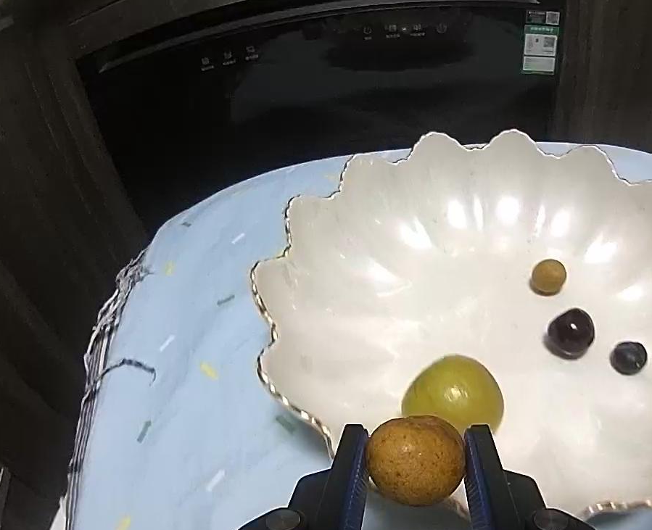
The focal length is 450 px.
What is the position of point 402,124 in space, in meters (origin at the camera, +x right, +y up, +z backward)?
(0.088, 0.175, -0.529)

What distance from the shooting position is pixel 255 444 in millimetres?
232

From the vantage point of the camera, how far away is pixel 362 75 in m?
0.486

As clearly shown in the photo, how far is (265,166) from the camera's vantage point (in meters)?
0.574

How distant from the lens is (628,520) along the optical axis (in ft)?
0.503

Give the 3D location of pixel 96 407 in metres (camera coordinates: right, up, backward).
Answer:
(-0.160, -0.088, -0.264)

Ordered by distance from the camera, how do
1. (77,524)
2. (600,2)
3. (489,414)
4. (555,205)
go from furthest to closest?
(600,2), (555,205), (77,524), (489,414)

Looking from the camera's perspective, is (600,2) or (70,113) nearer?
(600,2)

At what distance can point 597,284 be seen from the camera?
261 mm

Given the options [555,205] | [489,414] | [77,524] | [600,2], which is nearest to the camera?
[489,414]

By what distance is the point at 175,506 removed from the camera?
210 mm

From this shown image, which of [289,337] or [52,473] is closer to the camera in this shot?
[289,337]

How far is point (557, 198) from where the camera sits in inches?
11.59

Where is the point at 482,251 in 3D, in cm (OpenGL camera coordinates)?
(11.0, 1.1, -30.2)

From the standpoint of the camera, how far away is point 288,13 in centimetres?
43.6

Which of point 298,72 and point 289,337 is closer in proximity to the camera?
point 289,337

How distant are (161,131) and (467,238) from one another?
16.34 inches

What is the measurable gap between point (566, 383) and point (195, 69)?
0.491 m

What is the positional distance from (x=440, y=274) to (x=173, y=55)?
402mm

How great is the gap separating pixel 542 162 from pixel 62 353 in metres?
0.536

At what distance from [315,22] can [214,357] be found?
1.204 feet

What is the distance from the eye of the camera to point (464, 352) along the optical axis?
0.804 ft

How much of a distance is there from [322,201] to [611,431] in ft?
0.714
